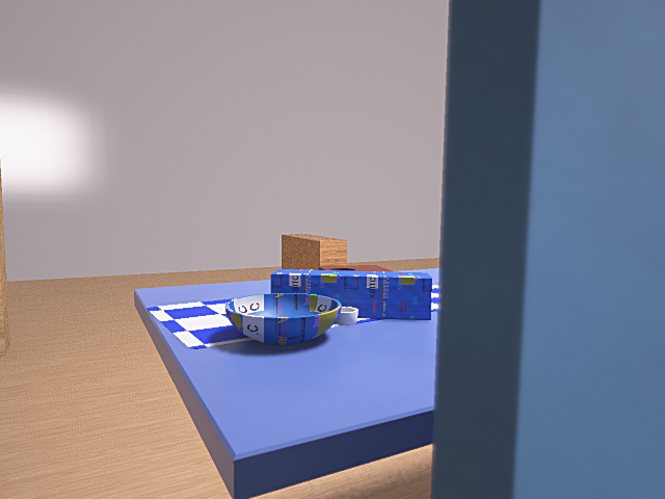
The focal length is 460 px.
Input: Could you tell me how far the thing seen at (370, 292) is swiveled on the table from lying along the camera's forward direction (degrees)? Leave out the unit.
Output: 86
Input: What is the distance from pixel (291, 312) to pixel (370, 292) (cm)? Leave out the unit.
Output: 10
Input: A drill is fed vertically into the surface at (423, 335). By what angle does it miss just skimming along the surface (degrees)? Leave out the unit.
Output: 90
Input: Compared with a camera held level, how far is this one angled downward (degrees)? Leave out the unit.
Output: 6
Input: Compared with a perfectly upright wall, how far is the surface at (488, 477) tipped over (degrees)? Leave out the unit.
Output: 0
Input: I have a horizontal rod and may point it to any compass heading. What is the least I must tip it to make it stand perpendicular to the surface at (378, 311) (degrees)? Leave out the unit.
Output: 0
